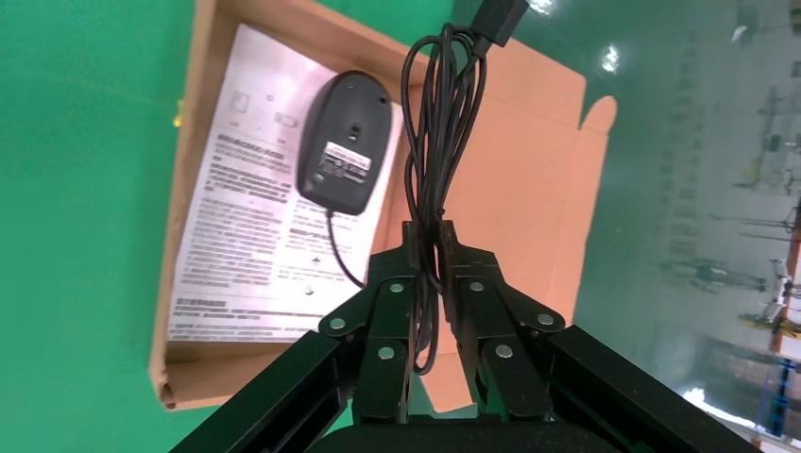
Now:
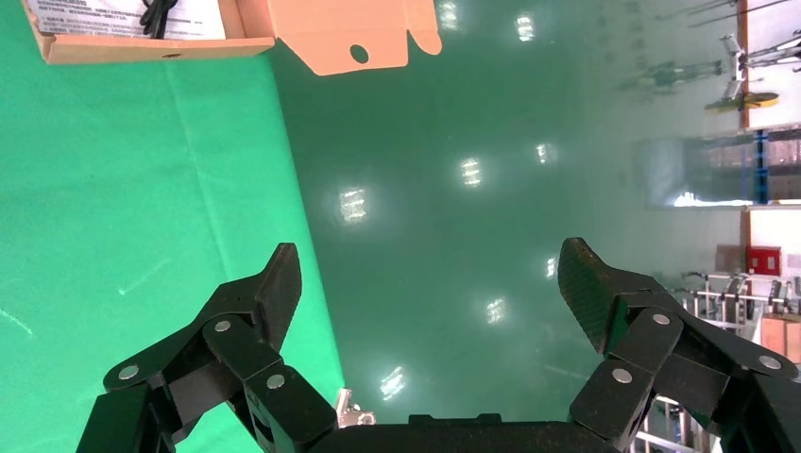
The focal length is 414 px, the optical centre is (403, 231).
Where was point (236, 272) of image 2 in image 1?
out of view
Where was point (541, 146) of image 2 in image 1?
hidden
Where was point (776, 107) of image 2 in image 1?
out of view
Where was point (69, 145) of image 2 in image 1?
out of view
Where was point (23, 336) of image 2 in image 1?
out of view
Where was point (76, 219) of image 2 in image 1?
out of view
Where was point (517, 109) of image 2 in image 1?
hidden
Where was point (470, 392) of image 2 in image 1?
out of view
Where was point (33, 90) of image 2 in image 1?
[123, 411]
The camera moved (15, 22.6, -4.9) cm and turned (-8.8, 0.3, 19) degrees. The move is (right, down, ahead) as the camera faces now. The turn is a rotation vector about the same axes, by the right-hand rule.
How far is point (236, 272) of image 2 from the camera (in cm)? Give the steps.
In image 1: out of view, so can't triangulate
Depth ≈ 42.1 cm
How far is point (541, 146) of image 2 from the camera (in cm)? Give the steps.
In image 1: hidden, so can't triangulate
Depth ≈ 87.8 cm
